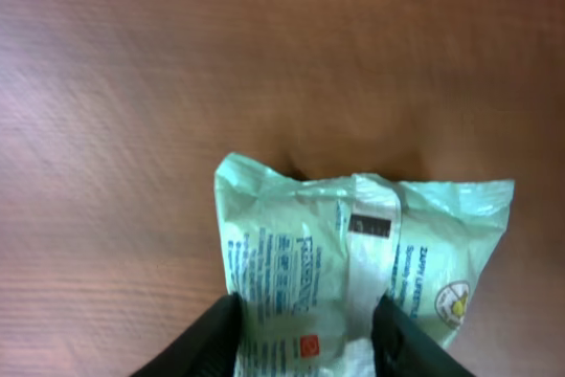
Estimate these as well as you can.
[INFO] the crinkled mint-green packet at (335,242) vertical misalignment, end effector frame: 1.9 cm up
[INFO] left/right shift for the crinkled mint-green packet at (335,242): 0.8 cm right
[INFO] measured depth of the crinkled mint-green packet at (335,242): 9.3 cm
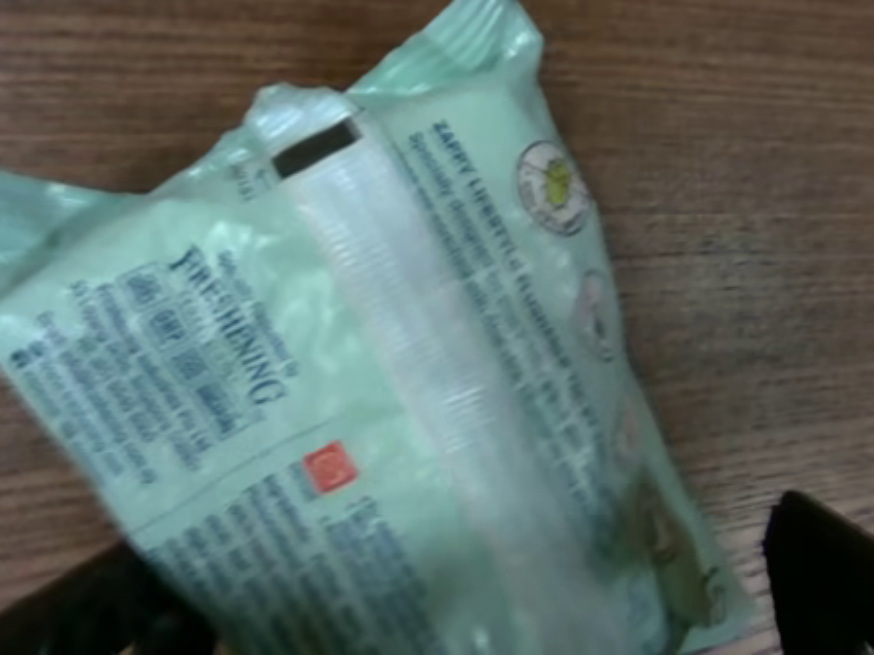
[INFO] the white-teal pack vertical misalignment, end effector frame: 3.9 cm up
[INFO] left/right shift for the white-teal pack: 2.1 cm left
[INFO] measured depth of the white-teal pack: 6.9 cm
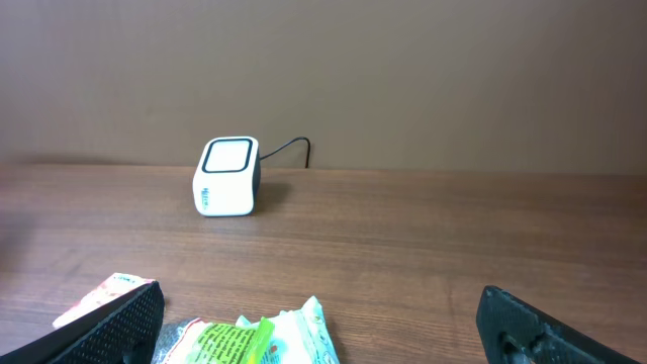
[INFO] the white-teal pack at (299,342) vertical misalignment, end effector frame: 15.0 cm down
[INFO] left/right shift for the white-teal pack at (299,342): 1.7 cm left
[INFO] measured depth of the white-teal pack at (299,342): 25.6 cm
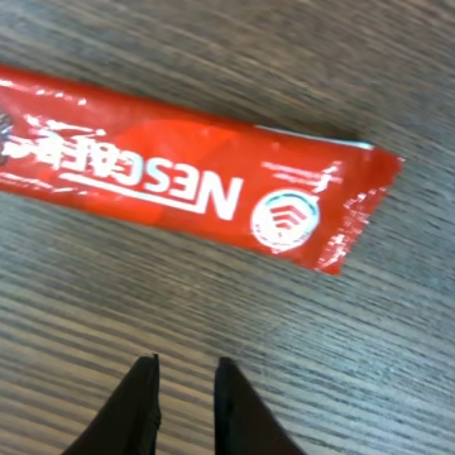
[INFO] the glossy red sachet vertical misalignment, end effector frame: 4.6 cm up
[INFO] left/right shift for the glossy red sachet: 1.6 cm left
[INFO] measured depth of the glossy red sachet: 9.6 cm
